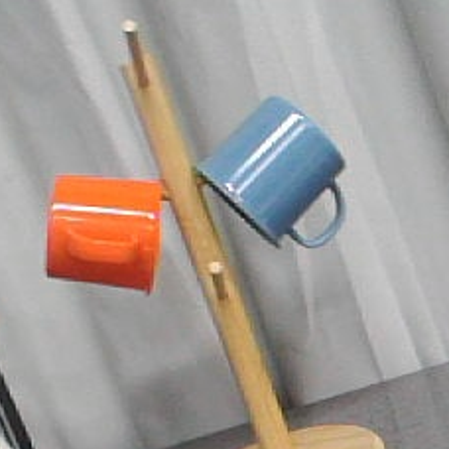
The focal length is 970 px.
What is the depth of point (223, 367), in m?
0.824
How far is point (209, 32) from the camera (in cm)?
75.2
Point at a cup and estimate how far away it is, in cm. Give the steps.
Position in the image: (276, 164)
Edge pixels: (246, 220), (328, 138)
Size in the image = sqrt((328 - 246)^2 + (220 - 138)^2) = 116 px
True size ≈ 7.1 cm
Distance = focal length * true size / size in the image = 970 * 7.1 / 116 = 59.4 cm
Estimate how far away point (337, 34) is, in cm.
75.3
